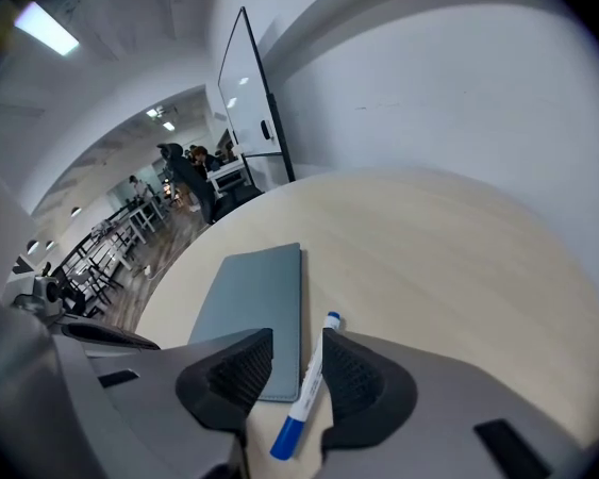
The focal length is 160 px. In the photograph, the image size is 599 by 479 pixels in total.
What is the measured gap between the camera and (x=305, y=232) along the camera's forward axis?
1.026ft

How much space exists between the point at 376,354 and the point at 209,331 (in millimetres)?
204

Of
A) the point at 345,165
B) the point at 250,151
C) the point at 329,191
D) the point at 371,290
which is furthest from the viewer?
the point at 250,151

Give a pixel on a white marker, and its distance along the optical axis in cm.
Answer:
(304, 396), 10.3 cm

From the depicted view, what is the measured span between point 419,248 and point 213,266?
369 millimetres

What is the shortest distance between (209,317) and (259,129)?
1.193m

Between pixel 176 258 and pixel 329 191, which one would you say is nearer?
pixel 329 191

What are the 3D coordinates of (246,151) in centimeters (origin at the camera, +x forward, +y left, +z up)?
(156.2, 55.9, 93.9)

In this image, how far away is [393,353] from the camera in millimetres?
64

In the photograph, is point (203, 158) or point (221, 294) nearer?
point (221, 294)

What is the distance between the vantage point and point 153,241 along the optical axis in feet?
9.960

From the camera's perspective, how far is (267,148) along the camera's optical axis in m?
1.022

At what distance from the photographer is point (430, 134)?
442 millimetres

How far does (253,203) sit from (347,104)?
2.350ft

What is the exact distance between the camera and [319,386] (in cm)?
10.9

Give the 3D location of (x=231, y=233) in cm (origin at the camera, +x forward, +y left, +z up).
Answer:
(39.9, 17.6, 1.6)

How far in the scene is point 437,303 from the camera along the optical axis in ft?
0.457

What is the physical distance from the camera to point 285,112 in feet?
3.845
